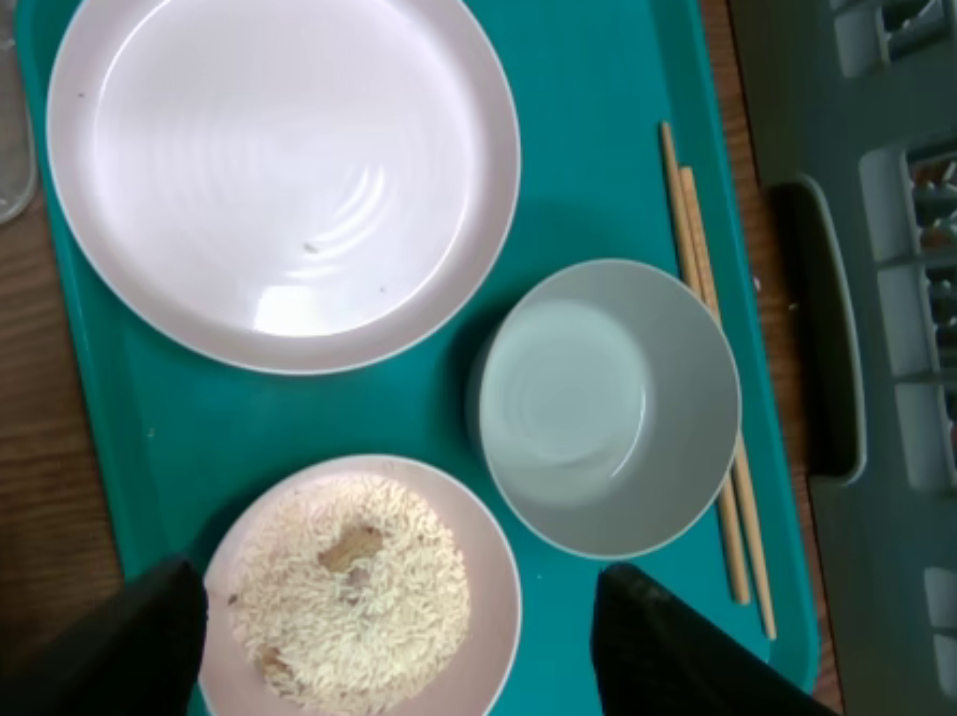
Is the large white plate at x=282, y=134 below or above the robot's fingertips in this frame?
The large white plate at x=282, y=134 appears above the robot's fingertips in the frame.
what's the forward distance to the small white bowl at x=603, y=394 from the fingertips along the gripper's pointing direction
213 mm.
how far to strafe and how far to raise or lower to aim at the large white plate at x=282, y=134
About 50 mm to the left and 23 mm up.
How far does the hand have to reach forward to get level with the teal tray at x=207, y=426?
167 mm or so.
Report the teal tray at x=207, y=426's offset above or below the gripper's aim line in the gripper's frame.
The up/down move of the end effector in its own frame that lines it up with the teal tray at x=207, y=426 is 81 mm down.
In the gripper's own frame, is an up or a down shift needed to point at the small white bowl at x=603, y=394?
In gripper coordinates, the vertical direction toward the small white bowl at x=603, y=394 is down.
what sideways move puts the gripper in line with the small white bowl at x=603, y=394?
Maybe 94 mm to the right.
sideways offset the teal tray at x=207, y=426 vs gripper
I'd say 78 mm to the left.
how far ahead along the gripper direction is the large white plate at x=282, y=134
229 mm along the approach axis.
